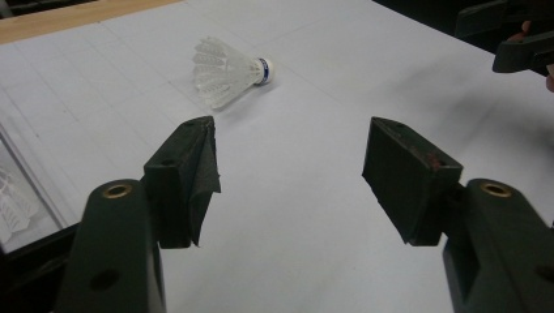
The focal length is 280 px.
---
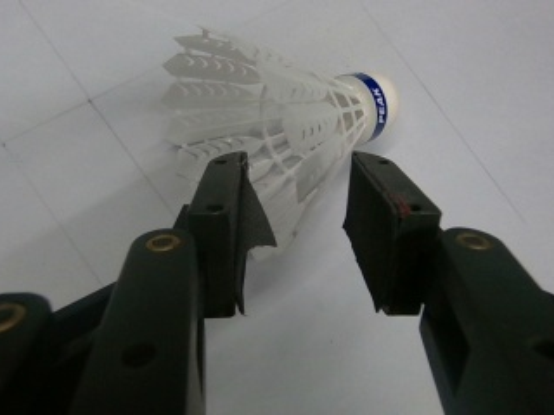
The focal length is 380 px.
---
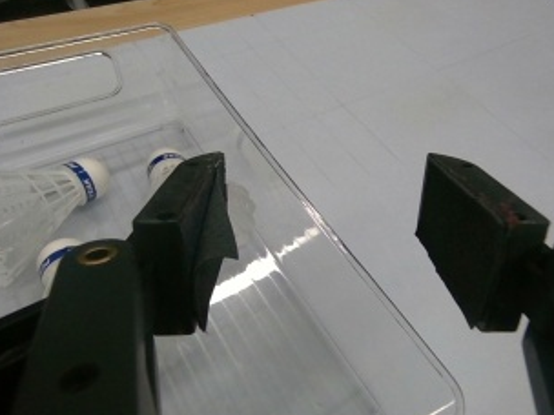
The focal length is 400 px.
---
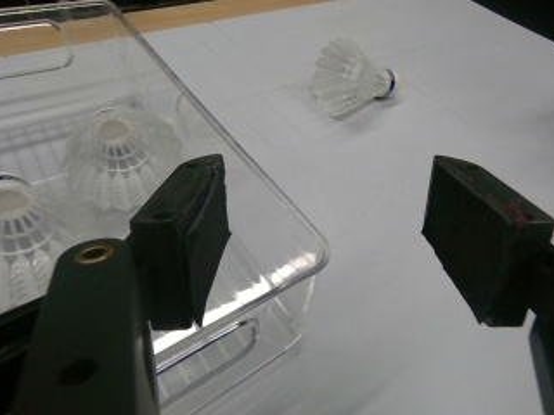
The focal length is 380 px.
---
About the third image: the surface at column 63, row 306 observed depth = 2.5 in
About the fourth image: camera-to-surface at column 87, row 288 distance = 2.6 in
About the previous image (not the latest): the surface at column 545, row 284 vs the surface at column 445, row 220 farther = The surface at column 445, row 220
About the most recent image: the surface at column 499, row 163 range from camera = 16.6 in
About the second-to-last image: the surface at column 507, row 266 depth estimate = 3.1 in
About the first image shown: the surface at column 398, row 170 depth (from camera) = 3.6 in
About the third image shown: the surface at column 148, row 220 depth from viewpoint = 3.1 in
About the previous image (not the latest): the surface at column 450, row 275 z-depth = 3.8 in
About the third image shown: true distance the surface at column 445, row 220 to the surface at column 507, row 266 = 0.8 in
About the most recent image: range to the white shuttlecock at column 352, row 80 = 18.4 in
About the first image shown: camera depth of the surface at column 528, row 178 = 16.3 in
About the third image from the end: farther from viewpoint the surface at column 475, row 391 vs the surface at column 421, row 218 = The surface at column 421, row 218
